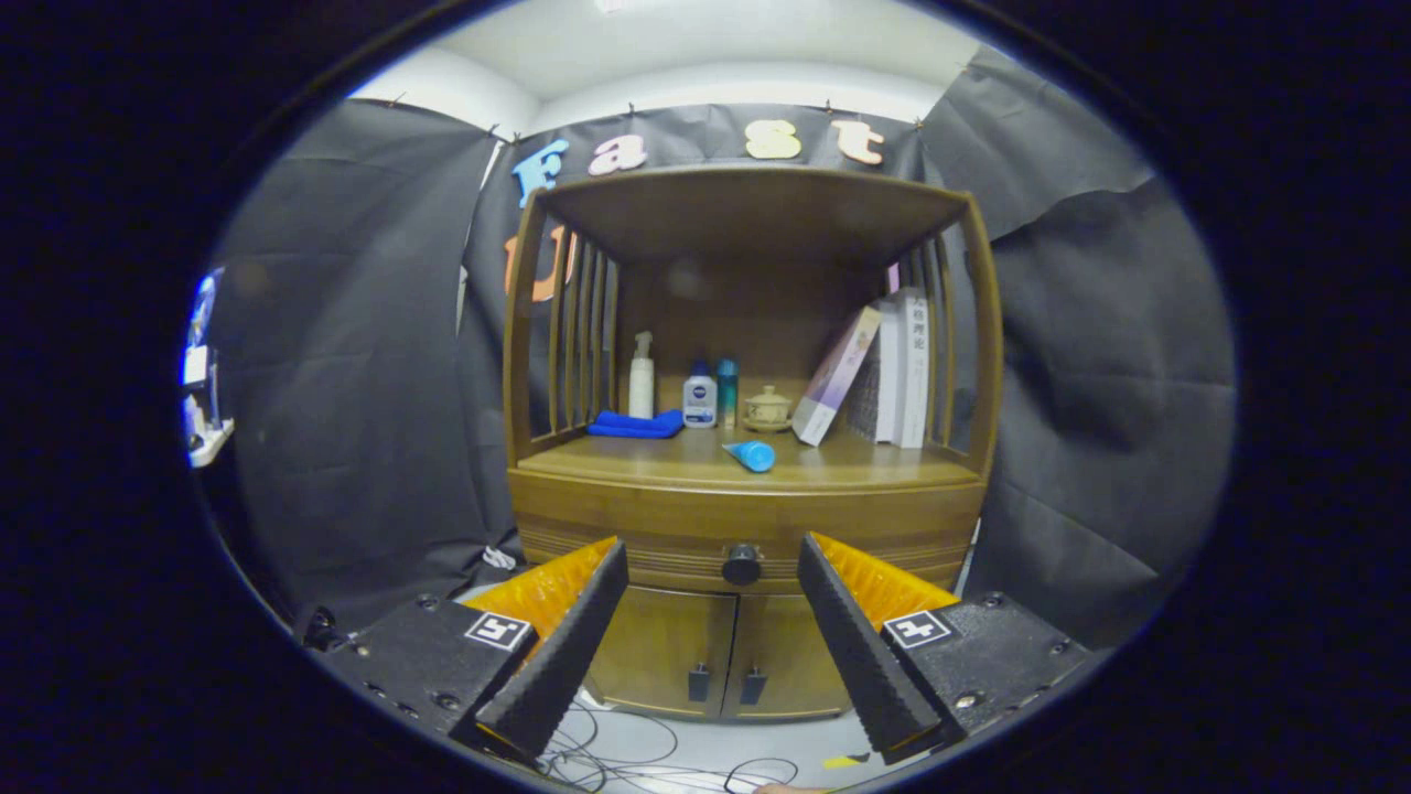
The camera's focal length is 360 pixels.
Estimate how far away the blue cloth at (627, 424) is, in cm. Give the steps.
Actual size ~ 15.2 cm
Opposite edges: (589, 425), (682, 423)
Apparent size = sqrt((682 - 589)**2 + (425 - 423)**2) = 93 px
Depth = focal length * actual size / apparent size = 360 * 15.2 / 93 = 58.8 cm
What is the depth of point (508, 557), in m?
0.877
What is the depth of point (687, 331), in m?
0.659
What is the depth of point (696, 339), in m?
0.659
